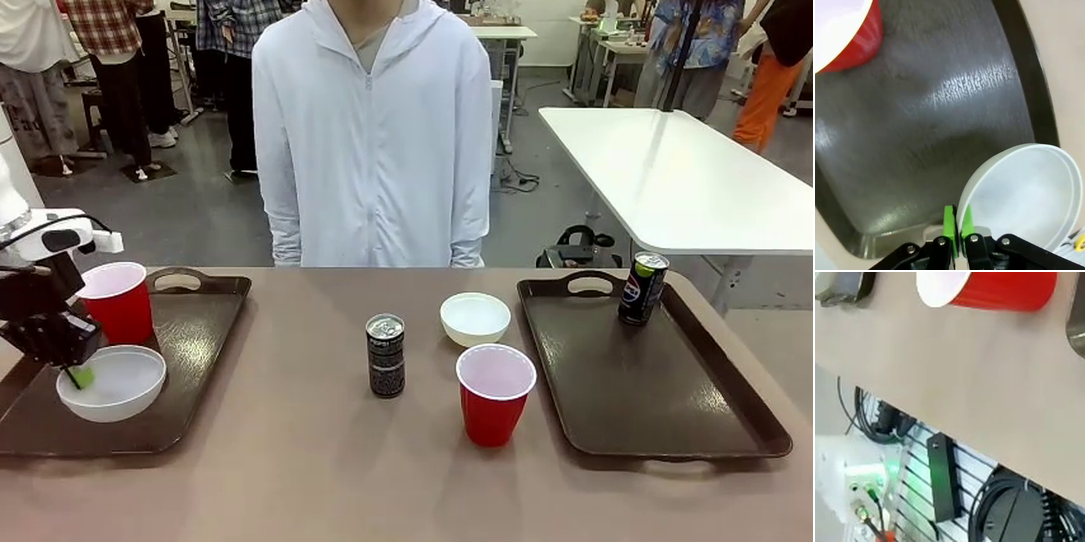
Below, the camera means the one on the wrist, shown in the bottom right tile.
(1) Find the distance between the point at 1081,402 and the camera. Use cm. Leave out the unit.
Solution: 43.4
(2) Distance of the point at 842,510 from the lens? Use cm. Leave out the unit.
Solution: 102.6
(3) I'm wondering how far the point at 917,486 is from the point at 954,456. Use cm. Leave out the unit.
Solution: 12.4
